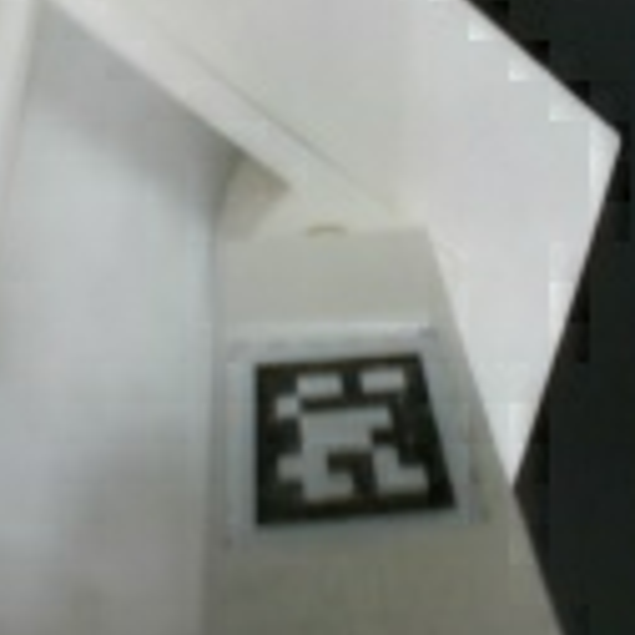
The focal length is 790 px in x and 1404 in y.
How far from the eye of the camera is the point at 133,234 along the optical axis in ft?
0.489

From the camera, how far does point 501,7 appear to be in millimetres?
154

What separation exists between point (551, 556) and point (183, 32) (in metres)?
0.112

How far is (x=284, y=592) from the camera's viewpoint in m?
0.073

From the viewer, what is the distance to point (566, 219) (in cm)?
13.2

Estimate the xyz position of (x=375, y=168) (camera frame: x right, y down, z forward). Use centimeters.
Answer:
(0.9, -1.3, 12.4)

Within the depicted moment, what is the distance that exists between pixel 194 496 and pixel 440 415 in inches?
3.39

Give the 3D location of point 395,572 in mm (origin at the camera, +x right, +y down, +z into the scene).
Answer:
(7, 13, 74)

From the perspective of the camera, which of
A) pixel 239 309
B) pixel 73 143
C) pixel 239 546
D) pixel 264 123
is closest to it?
pixel 239 546

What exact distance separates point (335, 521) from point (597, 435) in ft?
0.383

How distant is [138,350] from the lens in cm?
15.4

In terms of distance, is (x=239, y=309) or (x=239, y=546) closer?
(x=239, y=546)

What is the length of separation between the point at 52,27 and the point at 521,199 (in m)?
0.082

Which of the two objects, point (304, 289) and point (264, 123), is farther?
point (264, 123)

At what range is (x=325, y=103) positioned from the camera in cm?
12.1

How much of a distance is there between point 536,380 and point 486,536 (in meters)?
0.064

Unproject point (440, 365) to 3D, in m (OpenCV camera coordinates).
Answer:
(0.014, 0.003, 0.091)

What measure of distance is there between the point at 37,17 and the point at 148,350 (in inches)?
1.57

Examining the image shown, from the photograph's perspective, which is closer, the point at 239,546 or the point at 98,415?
the point at 239,546

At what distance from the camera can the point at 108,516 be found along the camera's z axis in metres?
0.159

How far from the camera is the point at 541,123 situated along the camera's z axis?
12.8 centimetres

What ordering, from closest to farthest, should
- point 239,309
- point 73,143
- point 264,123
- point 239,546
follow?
point 239,546
point 239,309
point 264,123
point 73,143

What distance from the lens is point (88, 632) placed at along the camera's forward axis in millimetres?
163
